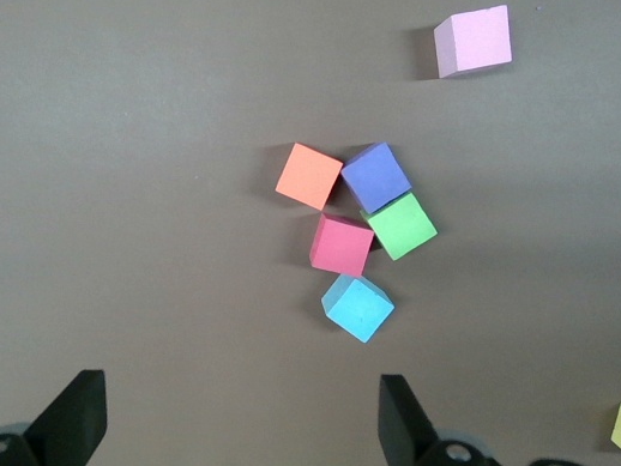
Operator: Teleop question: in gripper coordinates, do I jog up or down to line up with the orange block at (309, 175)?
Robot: Move up.
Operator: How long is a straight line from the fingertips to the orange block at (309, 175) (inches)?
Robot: 15.3 in, roughly.
